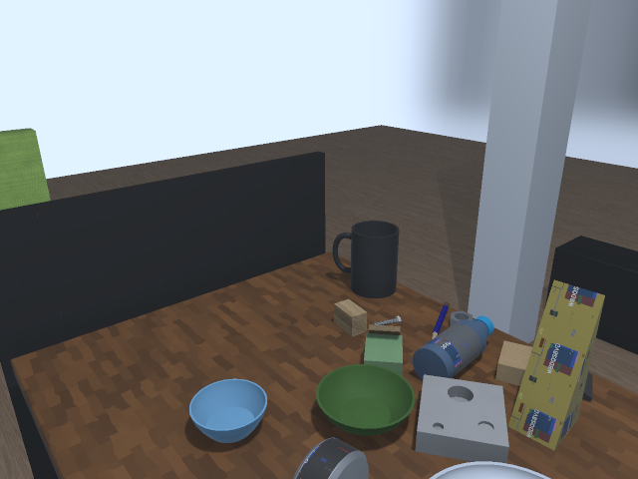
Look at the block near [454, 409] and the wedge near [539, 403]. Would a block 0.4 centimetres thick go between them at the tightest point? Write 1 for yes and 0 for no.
1
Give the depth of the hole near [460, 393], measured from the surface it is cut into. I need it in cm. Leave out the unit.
1.6
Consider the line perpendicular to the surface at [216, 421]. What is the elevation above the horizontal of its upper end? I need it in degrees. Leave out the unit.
90
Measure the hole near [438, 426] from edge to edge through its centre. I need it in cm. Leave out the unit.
1.1
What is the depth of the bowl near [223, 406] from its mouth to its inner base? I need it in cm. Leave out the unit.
2.8
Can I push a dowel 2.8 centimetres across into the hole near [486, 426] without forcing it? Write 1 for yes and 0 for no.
0
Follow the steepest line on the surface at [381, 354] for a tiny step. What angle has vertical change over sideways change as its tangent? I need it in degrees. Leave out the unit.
0
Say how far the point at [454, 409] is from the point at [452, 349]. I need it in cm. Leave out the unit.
9.1
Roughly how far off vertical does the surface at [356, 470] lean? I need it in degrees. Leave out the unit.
0
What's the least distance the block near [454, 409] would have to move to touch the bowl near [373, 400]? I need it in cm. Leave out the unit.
0.7
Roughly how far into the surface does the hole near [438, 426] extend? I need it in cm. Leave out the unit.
0.5
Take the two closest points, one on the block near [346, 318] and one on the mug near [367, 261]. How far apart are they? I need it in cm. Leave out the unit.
7.4
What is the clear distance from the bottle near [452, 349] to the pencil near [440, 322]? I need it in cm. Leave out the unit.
2.6
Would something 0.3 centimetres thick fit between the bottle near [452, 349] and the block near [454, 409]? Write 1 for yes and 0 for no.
1
